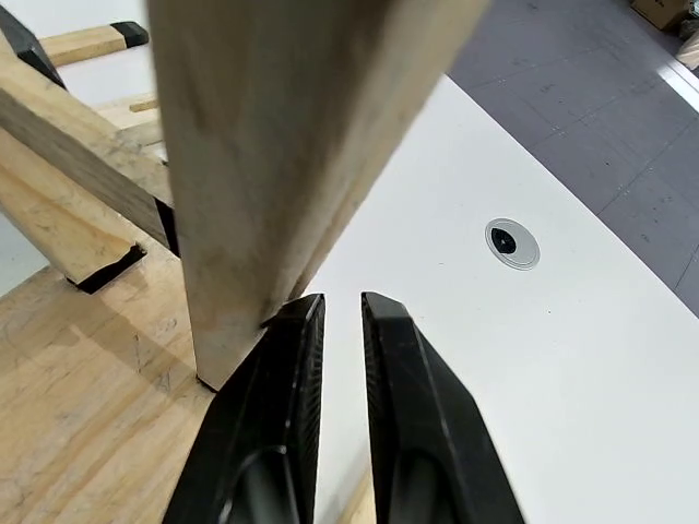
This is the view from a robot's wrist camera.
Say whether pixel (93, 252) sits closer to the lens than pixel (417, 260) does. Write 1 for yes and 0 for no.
1
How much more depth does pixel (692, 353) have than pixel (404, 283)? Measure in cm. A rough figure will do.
5 cm
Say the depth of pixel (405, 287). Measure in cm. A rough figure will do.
26 cm
